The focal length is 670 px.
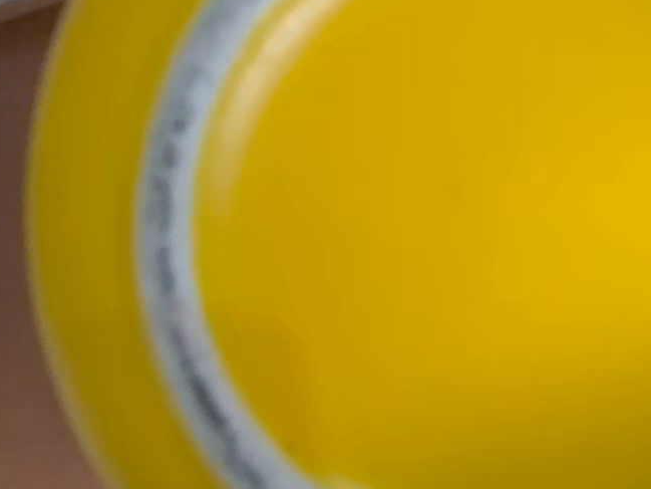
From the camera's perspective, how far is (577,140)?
4.7 cm

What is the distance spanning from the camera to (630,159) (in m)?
0.05

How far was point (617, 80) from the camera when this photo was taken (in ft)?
0.15

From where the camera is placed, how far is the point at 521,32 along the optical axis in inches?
1.83

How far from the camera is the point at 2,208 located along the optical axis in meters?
0.16

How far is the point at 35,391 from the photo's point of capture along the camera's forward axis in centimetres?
16.2

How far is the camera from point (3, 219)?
0.16 metres
